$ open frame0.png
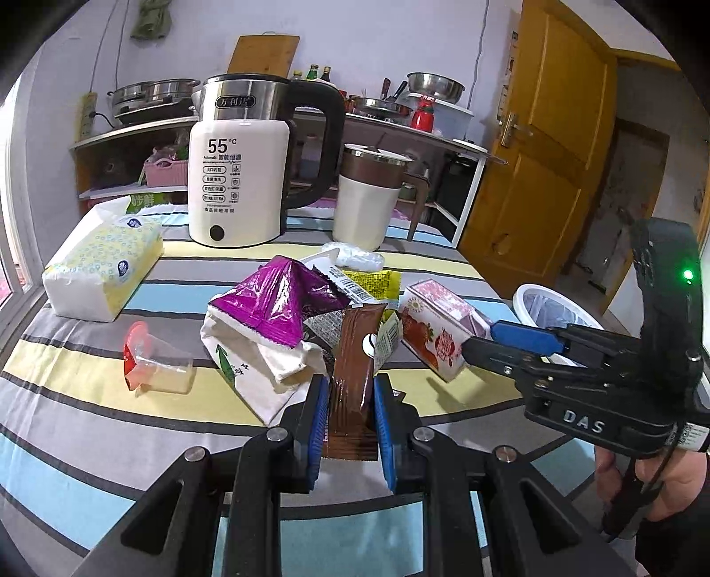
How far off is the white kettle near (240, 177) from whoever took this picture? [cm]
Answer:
I'd estimate 26.7 cm.
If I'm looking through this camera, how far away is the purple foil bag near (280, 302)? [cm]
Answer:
Approximately 15.1 cm.
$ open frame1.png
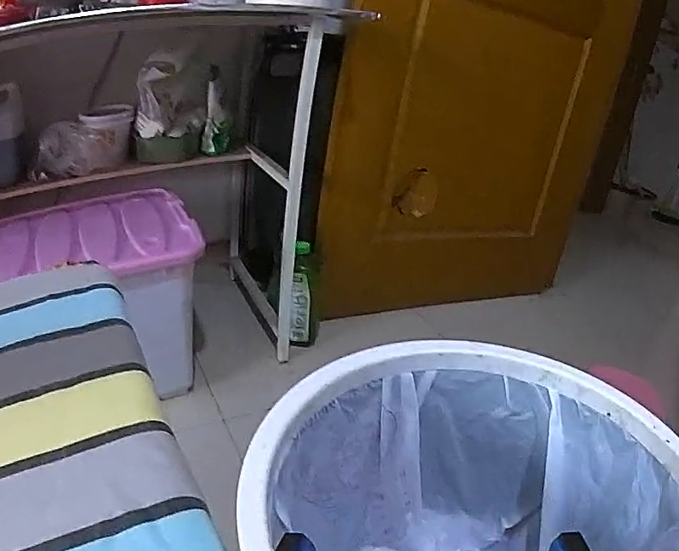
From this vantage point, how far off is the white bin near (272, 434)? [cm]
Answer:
Looks like 22.9 cm.
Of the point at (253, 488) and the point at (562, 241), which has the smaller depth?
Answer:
Going with the point at (253, 488).
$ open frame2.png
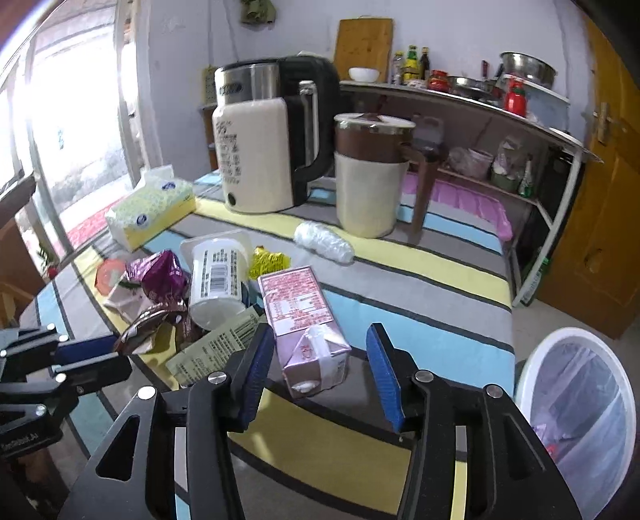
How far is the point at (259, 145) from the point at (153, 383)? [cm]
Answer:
28.7 cm
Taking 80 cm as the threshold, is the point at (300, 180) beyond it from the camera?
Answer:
No
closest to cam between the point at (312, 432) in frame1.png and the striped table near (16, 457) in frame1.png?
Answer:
The striped table near (16, 457) in frame1.png is the nearer one.
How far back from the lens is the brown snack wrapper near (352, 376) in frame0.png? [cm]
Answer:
Somewhere near 12.0 cm.
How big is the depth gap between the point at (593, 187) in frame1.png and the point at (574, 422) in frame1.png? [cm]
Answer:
The point at (593, 187) in frame1.png sits 233.7 cm further back.
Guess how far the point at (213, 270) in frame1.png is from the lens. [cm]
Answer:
Maybe 145.7 cm.
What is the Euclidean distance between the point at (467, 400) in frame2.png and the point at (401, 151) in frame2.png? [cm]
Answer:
My estimate is 22.3 cm.
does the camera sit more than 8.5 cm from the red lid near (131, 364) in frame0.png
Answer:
Yes
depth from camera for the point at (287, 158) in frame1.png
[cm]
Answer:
Depth: 109.4 cm.
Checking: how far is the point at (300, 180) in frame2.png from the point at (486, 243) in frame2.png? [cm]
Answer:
The distance is about 27.5 cm.
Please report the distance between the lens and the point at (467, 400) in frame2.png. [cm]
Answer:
That's 6.4 cm.
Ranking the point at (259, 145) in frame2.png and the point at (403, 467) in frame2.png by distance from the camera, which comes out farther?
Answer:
It would be the point at (259, 145) in frame2.png.
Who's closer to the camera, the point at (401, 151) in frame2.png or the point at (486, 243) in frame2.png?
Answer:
The point at (401, 151) in frame2.png is closest.
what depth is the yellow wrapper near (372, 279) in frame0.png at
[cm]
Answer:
Its depth is about 23.3 cm.
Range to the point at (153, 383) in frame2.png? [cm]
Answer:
Around 14.5 cm.
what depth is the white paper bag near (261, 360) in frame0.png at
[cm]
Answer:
Looks like 16.9 cm.
